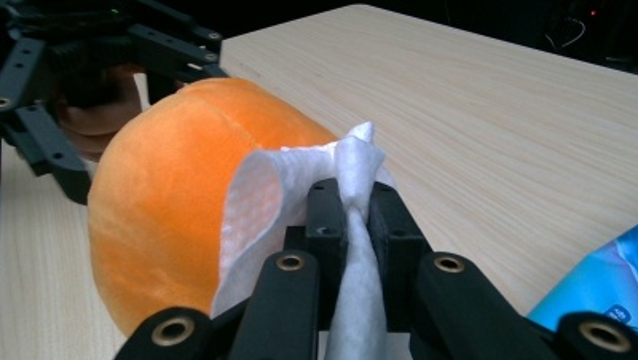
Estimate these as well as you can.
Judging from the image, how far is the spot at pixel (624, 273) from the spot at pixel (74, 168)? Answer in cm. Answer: About 22 centimetres, straight-line.
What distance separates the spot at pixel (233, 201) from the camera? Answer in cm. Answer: It's 10 centimetres away.
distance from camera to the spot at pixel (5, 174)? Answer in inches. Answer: Approximately 13 inches.
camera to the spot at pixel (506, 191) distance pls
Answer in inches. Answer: Roughly 10 inches.
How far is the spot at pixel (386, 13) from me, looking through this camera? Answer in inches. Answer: The camera is 25 inches from the spot at pixel (386, 13).
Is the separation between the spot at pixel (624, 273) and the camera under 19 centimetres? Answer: yes
